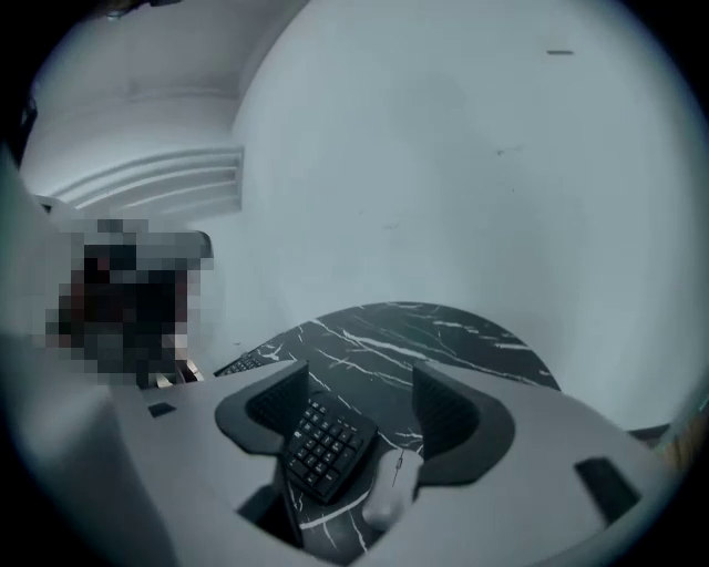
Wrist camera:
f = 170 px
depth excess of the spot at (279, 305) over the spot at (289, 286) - 31 centimeters
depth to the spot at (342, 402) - 29 centimeters
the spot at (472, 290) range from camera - 45 centimeters
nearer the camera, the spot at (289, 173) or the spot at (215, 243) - the spot at (289, 173)
